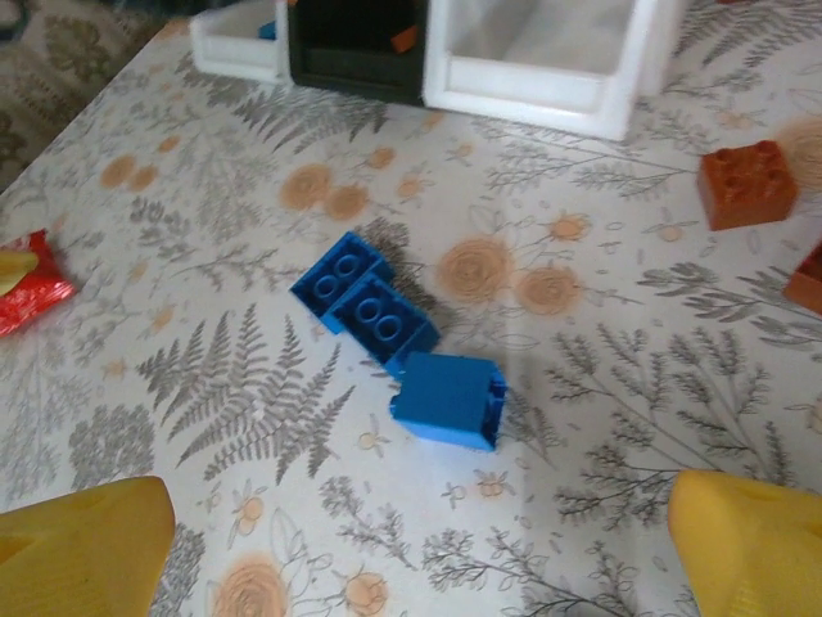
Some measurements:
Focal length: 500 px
In standard image coordinates, is the x value of the brown-orange lego near (746,183) greater than half the image width? Format: JSON -> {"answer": "yes"}
Taking error as where the robot ended minus where it should be, in image x increasing rightward: if it should be at the blue brick near (450,401) but ended at the brown-orange lego near (746,183), is the error positive or negative? Format: JSON -> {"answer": "positive"}
In a NumPy image array indexed as img[row, col] with row 0 at the top, is the row index of the brown-orange lego near (746,183) larger than that of the blue brick near (450,401)? Format: JSON -> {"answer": "no"}
